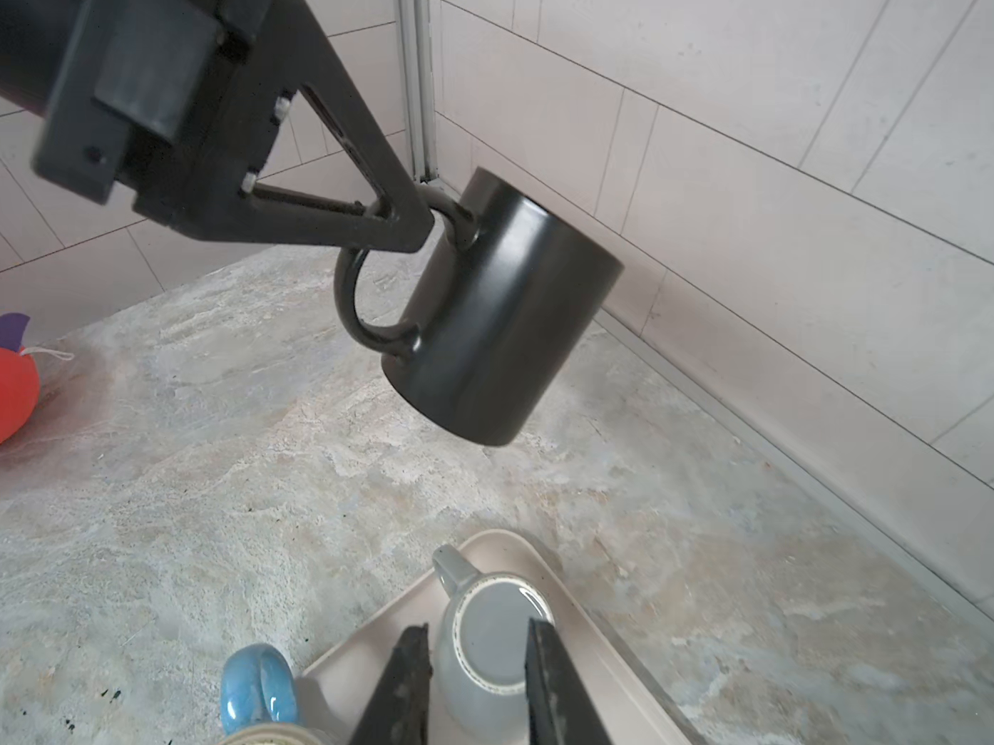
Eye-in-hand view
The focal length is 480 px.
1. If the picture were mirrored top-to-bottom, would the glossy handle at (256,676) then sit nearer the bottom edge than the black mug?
no
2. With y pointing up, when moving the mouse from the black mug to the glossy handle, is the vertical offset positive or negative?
negative
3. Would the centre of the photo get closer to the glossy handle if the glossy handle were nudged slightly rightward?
yes
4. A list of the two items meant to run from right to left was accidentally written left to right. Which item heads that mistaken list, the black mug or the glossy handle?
the glossy handle
